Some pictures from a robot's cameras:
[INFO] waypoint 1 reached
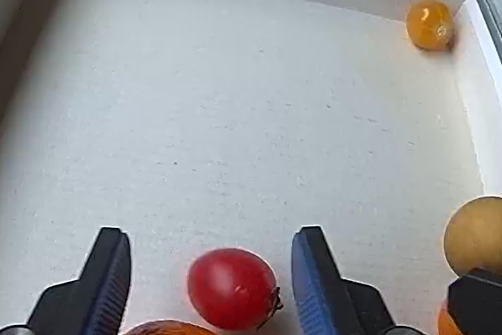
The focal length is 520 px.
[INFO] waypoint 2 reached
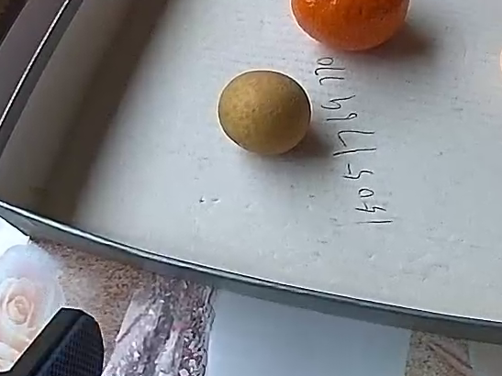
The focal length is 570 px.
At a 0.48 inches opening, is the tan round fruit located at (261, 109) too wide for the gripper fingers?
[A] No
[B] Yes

B

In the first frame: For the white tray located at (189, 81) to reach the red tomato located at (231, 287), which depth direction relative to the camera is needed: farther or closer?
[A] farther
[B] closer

B

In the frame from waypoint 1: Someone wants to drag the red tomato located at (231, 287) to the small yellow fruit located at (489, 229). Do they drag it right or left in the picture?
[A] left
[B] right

B

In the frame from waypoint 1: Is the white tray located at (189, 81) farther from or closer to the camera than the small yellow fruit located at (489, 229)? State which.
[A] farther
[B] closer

A

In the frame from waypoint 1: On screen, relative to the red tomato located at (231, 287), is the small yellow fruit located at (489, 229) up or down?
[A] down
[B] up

B

